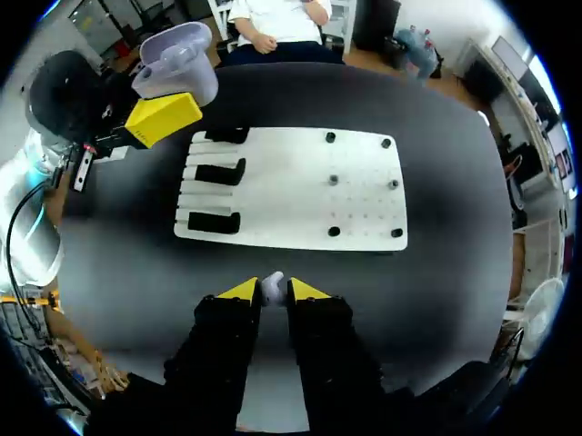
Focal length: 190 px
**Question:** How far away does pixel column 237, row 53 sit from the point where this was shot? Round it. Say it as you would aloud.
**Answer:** sixty-two centimetres

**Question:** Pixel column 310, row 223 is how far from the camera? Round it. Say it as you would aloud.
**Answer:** twenty-one centimetres

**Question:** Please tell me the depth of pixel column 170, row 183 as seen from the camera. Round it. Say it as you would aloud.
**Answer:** twenty-five centimetres

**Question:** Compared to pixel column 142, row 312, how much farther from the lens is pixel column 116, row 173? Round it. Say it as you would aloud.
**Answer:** six centimetres

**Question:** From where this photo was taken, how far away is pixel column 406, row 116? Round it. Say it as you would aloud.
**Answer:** twenty-four centimetres

